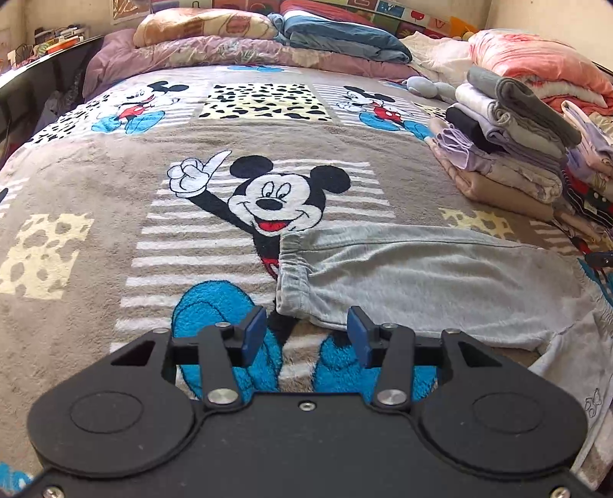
- For this image, determine the depth of the point at (384, 154). Use a full sentence.
- In camera coordinates, the point at (384, 154) has a depth of 461 mm.
- Please report how much more distance separates the camera from the point at (258, 61) than from the point at (347, 263). Use a full sentence.
- From the camera, the point at (258, 61) is more distant than the point at (347, 263) by 623 mm.
- If you stretched a string from the point at (258, 61) straight to the point at (303, 341), how long would it be? Use a full sentence.
- Going straight from the point at (258, 61) to the point at (303, 341) covers 1040 mm.
- Which sits in front relative to the camera, the point at (180, 55) or the point at (303, 341)? Use a full sentence.
- Comparing how far the point at (180, 55) and the point at (303, 341) are from the camera, the nearer is the point at (303, 341).
- the depth at the point at (424, 120)? Use a full sentence.
- The photo places the point at (424, 120) at a depth of 664 mm.
- Quick one: depth of the point at (454, 342)? Use a full sentence.
- The point at (454, 342) appears at a camera distance of 83 mm.
- Determine the distance from the point at (347, 263) to the point at (384, 154). Use a full sentence.
- The distance of the point at (347, 263) from the point at (384, 154) is about 275 mm.
